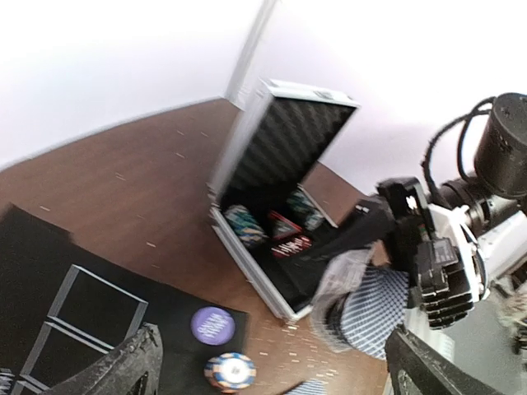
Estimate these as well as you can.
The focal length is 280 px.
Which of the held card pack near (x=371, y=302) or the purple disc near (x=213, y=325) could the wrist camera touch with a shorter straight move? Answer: the held card pack
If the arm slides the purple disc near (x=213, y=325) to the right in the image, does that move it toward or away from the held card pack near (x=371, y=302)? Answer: toward
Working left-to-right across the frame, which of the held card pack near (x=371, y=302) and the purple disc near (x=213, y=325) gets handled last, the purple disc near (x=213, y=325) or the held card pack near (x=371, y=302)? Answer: the held card pack
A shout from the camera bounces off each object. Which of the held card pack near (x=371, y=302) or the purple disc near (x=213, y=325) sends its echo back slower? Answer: the purple disc
